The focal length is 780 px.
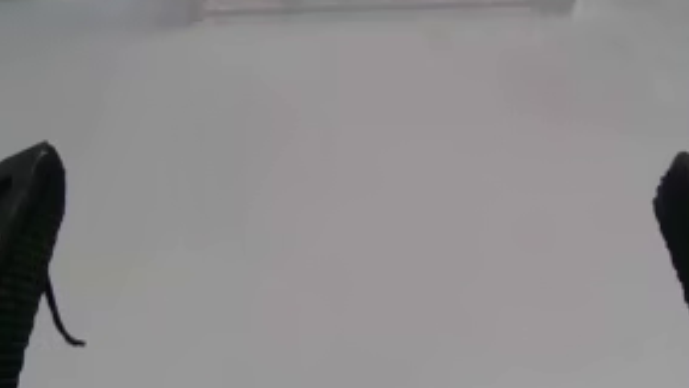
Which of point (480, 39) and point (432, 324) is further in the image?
point (480, 39)

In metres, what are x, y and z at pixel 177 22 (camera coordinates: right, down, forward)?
(-0.103, -0.105, 0.474)

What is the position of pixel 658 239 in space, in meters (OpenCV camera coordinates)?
(0.130, 0.019, 0.334)

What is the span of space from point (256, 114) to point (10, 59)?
0.158 m

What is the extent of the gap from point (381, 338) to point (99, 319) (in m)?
0.108

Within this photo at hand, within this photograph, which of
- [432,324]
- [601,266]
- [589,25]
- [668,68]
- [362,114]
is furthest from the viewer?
[589,25]

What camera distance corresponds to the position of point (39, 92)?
0.412 m

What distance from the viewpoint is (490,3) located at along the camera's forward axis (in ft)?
1.619

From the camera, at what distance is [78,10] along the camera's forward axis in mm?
485

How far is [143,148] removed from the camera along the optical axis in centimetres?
37.5

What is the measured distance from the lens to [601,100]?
41.6 cm

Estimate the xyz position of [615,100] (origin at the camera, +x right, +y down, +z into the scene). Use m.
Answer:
(0.140, -0.049, 0.416)

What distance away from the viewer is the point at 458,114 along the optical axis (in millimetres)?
402

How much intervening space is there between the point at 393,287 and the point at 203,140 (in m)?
0.131

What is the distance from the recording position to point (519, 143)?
1.260 feet

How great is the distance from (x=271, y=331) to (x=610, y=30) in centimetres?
29.7

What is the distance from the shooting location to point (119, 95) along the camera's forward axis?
0.411 m

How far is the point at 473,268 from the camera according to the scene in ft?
1.046

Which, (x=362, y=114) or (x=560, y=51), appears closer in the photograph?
(x=362, y=114)

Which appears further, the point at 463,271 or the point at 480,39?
the point at 480,39

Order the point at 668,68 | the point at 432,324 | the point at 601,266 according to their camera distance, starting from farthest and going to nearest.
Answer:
the point at 668,68
the point at 601,266
the point at 432,324

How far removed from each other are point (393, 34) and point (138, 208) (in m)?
0.198

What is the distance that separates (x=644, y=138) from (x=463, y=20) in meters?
0.140
